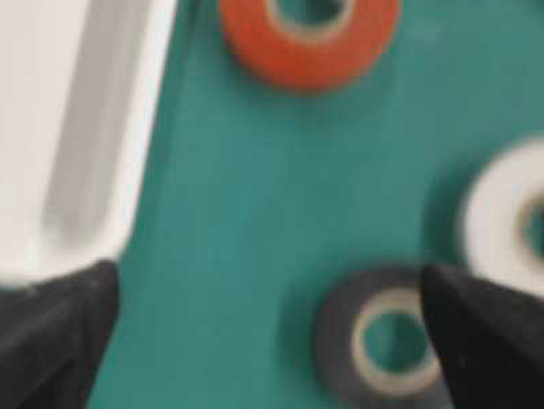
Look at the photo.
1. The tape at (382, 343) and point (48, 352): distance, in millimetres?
250 millimetres
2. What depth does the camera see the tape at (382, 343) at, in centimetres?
35.5 centimetres
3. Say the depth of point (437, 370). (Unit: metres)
0.348 metres
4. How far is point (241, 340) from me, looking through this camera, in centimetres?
35.2 centimetres
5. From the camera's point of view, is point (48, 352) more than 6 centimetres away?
Yes
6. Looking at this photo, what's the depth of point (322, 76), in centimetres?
35.5 centimetres
